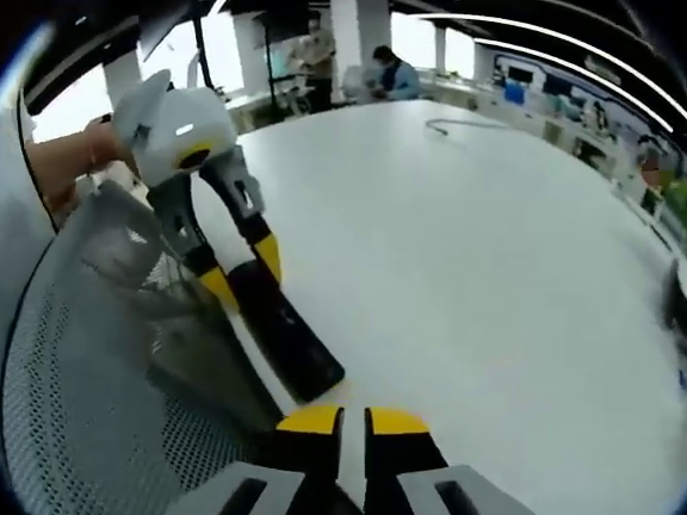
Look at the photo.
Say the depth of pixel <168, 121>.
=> 10.8 centimetres
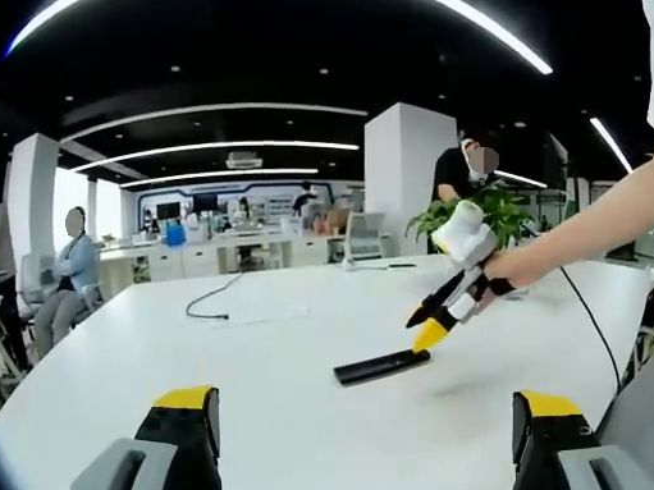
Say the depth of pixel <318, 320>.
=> 58.6 centimetres
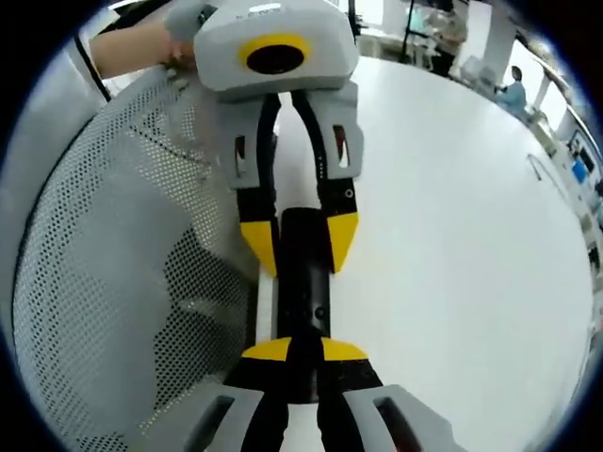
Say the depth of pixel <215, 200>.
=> 18.4 centimetres
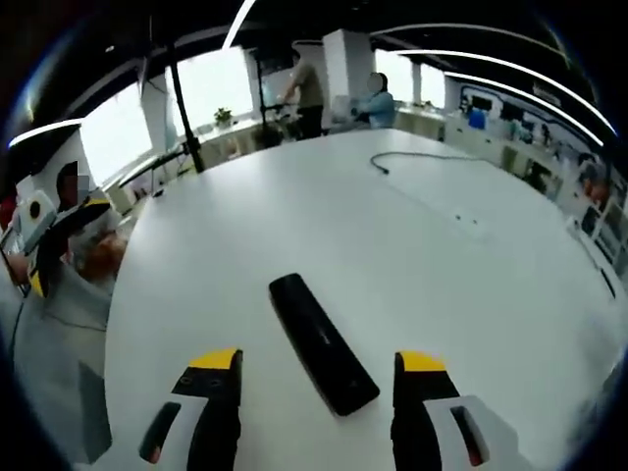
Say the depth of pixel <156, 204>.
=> 49.1 centimetres
